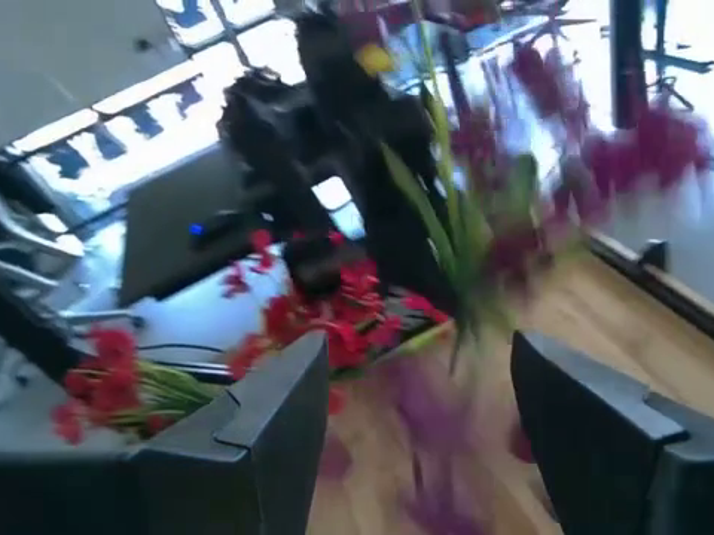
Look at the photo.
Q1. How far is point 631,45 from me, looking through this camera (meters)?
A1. approx. 2.206 meters

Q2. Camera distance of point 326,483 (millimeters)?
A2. approx. 629 millimeters

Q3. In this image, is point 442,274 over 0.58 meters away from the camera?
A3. no

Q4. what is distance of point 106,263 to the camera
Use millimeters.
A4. approx. 2925 millimeters

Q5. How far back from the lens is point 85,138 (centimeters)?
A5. approx. 292.1 centimeters

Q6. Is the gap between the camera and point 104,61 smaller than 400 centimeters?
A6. yes

